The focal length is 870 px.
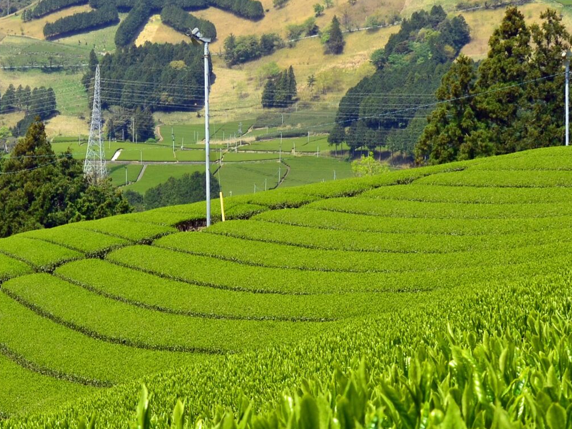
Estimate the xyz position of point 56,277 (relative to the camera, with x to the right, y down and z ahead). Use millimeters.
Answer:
(-7505, 2043, 27761)

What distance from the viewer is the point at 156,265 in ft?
92.4

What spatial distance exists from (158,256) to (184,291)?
13.0 ft

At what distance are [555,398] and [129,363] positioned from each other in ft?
60.5

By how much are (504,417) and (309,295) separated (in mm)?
21996

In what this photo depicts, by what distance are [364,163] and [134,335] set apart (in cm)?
5959

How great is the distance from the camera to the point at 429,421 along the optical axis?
2.26 m

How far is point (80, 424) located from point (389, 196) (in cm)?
3182

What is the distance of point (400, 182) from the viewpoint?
118 ft

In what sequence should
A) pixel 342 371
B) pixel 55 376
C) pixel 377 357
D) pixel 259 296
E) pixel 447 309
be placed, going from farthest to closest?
pixel 259 296 > pixel 55 376 > pixel 447 309 > pixel 377 357 > pixel 342 371

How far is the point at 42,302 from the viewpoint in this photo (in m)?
25.7

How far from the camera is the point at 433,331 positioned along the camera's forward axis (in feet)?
25.7

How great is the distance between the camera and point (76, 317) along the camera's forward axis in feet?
79.6

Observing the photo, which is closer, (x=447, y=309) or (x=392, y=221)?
(x=447, y=309)

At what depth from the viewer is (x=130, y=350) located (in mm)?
21278

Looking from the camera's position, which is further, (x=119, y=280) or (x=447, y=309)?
(x=119, y=280)

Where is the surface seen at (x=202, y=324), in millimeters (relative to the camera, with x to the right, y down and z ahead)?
(-2152, 2829, 22387)

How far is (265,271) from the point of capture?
85.9 ft

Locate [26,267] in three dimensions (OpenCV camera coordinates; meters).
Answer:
(-8.98, 1.82, 29.24)

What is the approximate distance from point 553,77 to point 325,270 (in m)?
29.1

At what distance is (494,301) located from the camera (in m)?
10.3

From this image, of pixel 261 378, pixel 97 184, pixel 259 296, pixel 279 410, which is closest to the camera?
pixel 279 410

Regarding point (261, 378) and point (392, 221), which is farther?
point (392, 221)
